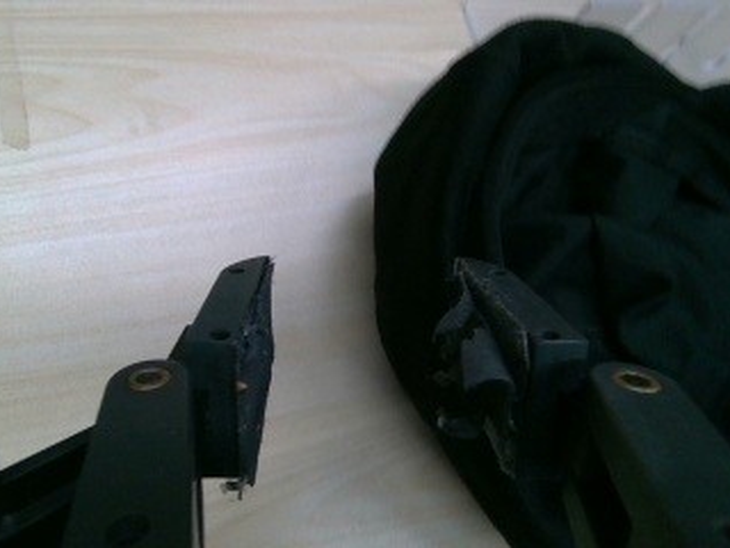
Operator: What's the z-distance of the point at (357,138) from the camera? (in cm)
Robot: Its depth is about 23.1 cm.
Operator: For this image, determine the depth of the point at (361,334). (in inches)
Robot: Looks like 8.1 in.
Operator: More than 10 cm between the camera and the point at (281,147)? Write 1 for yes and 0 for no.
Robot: 1
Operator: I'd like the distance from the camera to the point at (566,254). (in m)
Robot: Around 0.159 m.
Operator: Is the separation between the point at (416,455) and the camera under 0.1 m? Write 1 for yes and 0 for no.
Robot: 0
